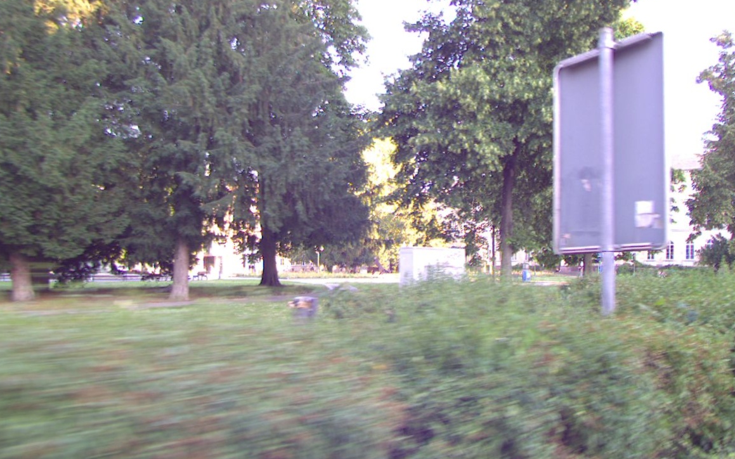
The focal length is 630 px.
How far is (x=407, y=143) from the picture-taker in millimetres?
18107

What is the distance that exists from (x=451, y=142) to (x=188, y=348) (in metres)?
9.27

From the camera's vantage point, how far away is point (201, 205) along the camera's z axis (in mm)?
18431

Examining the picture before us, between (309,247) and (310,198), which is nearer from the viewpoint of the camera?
(310,198)

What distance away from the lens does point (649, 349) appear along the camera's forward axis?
3872 mm

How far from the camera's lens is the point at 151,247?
20534mm

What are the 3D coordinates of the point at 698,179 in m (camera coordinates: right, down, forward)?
(16.92, -2.40, 32.72)

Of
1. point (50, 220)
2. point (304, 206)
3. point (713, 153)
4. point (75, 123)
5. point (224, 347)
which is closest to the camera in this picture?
point (224, 347)

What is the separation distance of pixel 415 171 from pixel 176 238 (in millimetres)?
8268

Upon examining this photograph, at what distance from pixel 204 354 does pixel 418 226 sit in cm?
1207

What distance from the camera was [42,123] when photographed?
1466 centimetres

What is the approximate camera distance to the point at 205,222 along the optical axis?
21.3 m

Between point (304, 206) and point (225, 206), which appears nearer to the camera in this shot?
point (225, 206)

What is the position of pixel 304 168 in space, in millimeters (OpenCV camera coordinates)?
(-1916, -1726, 19014)

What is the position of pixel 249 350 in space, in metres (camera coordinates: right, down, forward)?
(-1.83, 1.81, 9.64)

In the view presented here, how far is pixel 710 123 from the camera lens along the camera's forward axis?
35.8 metres

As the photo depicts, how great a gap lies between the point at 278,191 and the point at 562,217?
13474 millimetres

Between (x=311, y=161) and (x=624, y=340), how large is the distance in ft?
51.8

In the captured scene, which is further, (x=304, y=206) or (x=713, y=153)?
(x=713, y=153)

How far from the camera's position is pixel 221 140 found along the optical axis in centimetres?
1755

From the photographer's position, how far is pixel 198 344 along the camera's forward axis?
1009 centimetres

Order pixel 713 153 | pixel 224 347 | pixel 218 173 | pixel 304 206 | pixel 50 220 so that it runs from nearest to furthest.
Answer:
pixel 224 347
pixel 50 220
pixel 218 173
pixel 304 206
pixel 713 153

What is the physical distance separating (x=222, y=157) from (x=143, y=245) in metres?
4.34
